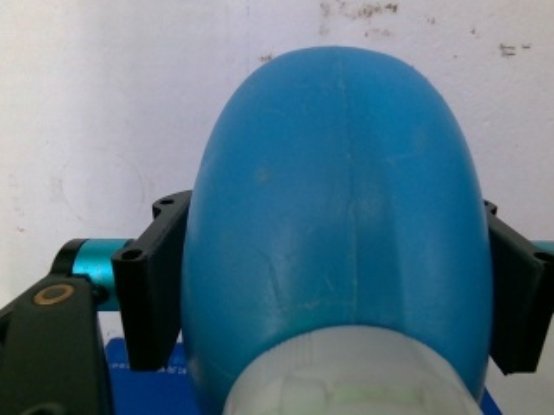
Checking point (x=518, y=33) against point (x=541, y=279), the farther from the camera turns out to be point (x=518, y=33).
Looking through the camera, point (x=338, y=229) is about 0.065 metres away.
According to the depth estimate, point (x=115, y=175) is 0.220 metres from the camera.
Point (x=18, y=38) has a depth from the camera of 0.198 metres.
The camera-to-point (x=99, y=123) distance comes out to 0.211 metres.
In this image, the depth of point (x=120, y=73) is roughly 0.202 metres.
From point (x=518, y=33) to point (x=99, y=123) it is 0.228 metres.
